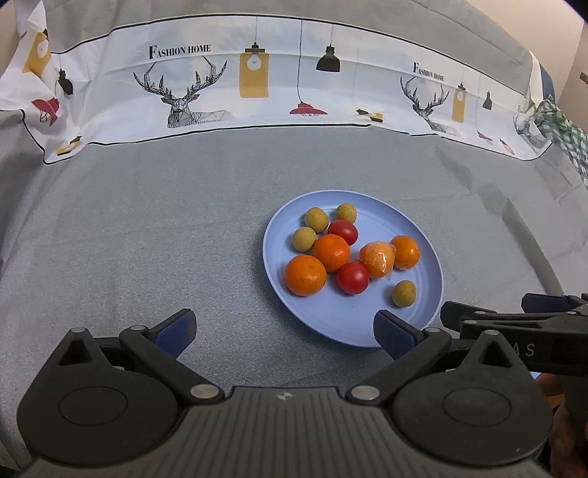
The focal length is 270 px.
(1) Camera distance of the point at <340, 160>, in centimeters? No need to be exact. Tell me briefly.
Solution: 42 cm from the camera.
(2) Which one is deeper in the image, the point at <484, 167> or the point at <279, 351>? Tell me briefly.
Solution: The point at <484, 167> is farther.
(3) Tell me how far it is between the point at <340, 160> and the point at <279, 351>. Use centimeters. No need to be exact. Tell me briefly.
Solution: Just about 32 cm.
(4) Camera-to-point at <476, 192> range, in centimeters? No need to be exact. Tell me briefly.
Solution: Depth: 44 cm.
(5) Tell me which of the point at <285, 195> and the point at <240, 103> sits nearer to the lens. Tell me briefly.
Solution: the point at <285, 195>
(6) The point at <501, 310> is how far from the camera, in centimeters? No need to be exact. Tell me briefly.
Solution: Around 28 cm.
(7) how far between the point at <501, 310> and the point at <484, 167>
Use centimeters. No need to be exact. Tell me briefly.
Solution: ~43 cm
